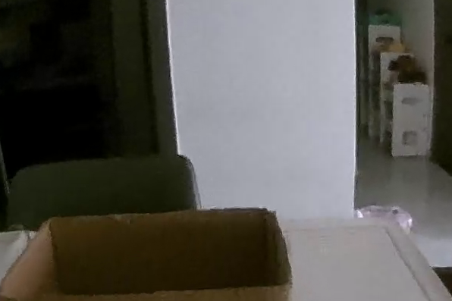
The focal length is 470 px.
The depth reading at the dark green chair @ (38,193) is 0.823 meters.
